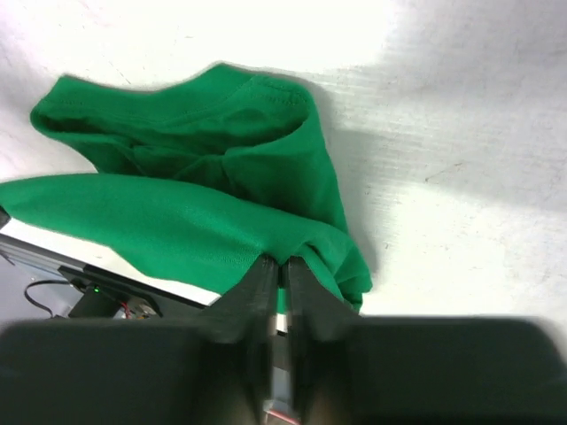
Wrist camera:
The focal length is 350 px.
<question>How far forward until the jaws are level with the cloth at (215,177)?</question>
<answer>Around 0.076 meters to go.</answer>
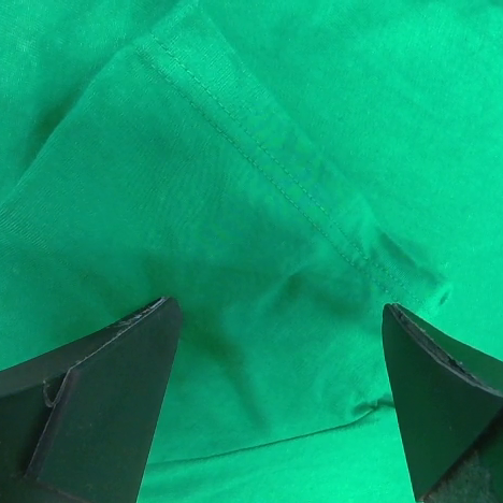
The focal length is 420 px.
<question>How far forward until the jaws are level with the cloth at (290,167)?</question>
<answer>Around 0.040 meters to go.</answer>
